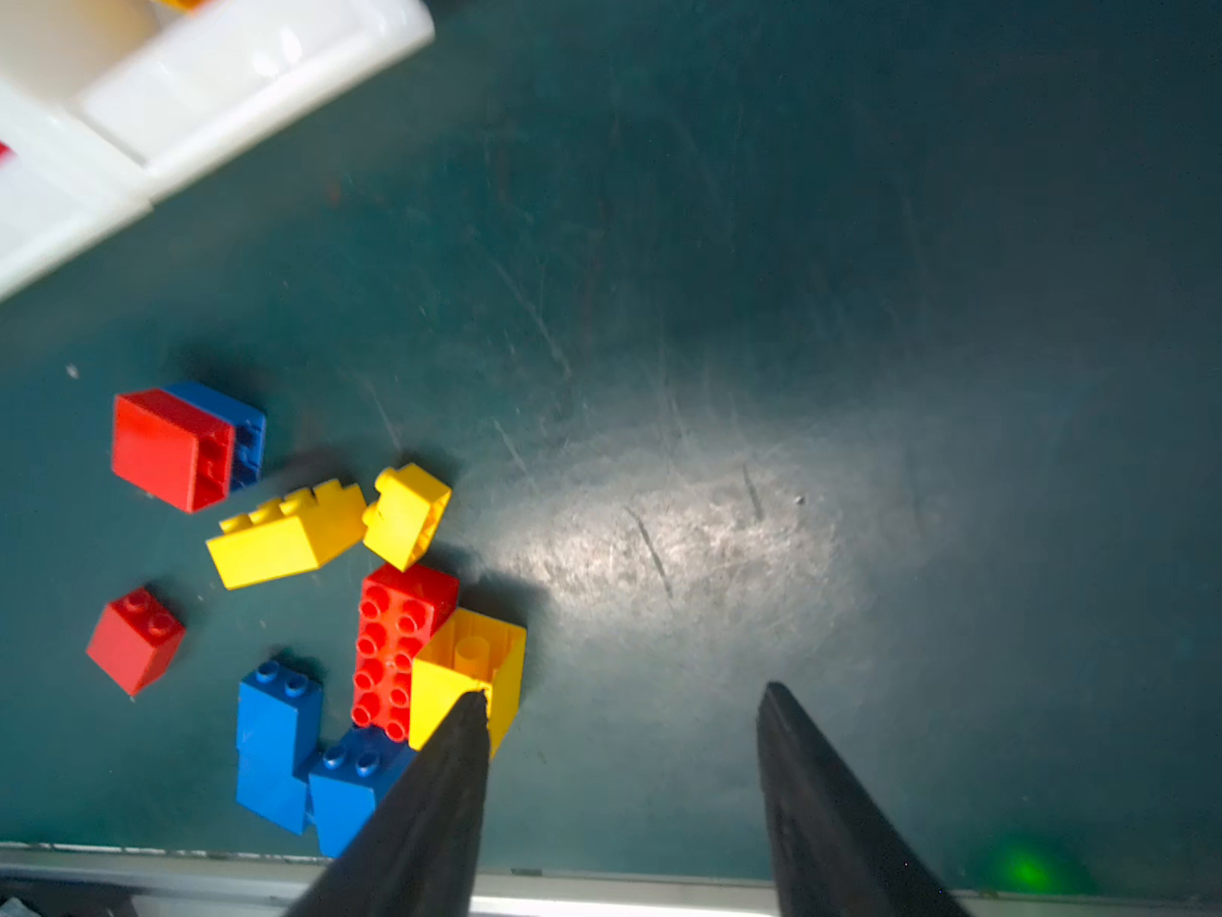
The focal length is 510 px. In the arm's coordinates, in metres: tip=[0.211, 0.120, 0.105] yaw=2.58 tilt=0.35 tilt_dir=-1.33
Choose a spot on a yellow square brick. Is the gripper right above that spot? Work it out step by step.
Yellow square brick: at (473, 651)
Going straight down, the gripper lands at: (671, 519)
Offset right in the picture ≈ -0.072 m
Offset up in the picture ≈ -0.050 m
Picture right, in the arm's axes = (cos(yaw), sin(yaw)) = (cos(2.58), sin(2.58)) = (-0.846, 0.533)
Picture up, in the arm's axes = (-sin(yaw), cos(yaw)) = (-0.533, -0.846)
Move = offset right × picture right + offset up × picture up = -0.072 × (-0.846, 0.533) + (-0.050) × (-0.533, -0.846) = (0.088, 0.004) m
Target = tip + move = (0.211, 0.120) + (0.088, 0.004) = (0.299, 0.124) m
Length of the move = √(0.088² + 0.004²) = 0.088 m
Lined up (within 0.02 m)? 0.088 ≥ 0.02, so no
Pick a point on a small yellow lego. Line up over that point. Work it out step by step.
Small yellow lego: at (300, 529)
Going straight down, the gripper lands at: (671, 519)
Offset right in the picture ≈ -0.131 m
Offset up in the picture ≈ -0.004 m
Picture right, in the arm's axes = (cos(yaw), sin(yaw)) = (cos(2.58), sin(2.58)) = (-0.846, 0.533)
Picture up, in the arm's axes = (-sin(yaw), cos(yaw)) = (-0.533, -0.846)
Move = offset right × picture right + offset up × picture up = -0.131 × (-0.846, 0.533) + (-0.004) × (-0.533, -0.846) = (0.113, -0.066) m
Target = tip + move = (0.211, 0.120) + (0.113, -0.066) = (0.324, 0.054) m
Length of the move = √(0.113² + (-0.066)²) = 0.131 m
Lined up already (within 0.02 m)? 0.131 ≥ 0.02, so no
